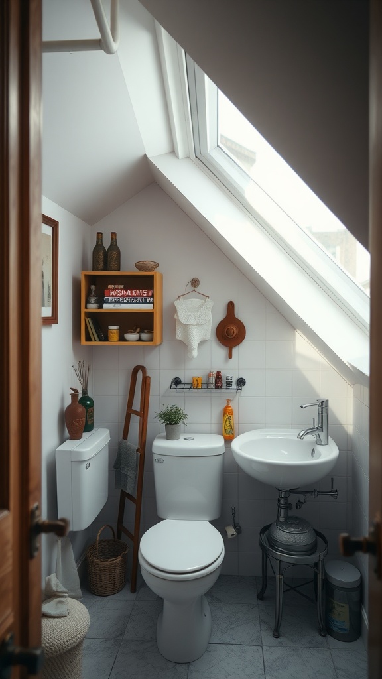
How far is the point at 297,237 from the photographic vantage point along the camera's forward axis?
2385mm

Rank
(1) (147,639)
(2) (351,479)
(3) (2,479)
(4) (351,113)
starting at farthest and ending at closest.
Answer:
(2) (351,479) → (1) (147,639) → (4) (351,113) → (3) (2,479)

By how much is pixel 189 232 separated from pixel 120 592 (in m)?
2.11

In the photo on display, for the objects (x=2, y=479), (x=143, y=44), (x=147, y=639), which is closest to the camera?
(x=2, y=479)

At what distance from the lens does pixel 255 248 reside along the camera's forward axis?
2471mm

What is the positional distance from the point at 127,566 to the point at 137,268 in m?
1.79

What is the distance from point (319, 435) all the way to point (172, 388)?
900mm

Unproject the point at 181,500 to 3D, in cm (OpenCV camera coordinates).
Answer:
(-5, 89, 259)

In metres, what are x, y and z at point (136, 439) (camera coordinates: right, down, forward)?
(-0.34, 0.62, 2.92)

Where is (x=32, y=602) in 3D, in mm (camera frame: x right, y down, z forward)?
(-288, 477, 853)

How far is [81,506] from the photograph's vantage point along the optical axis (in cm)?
234

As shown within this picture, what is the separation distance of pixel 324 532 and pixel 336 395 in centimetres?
82

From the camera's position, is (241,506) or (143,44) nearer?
(143,44)

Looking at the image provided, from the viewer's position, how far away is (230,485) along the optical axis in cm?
284

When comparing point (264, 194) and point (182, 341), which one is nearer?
point (264, 194)

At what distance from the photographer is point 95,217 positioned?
9.15ft

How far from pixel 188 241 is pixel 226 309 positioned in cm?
47

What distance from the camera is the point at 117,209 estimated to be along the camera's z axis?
112 inches

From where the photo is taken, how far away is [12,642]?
785mm

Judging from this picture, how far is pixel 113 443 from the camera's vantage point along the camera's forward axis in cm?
293

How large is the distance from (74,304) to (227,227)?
3.16ft

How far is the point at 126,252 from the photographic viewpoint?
287 cm

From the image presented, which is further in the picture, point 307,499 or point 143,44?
point 307,499
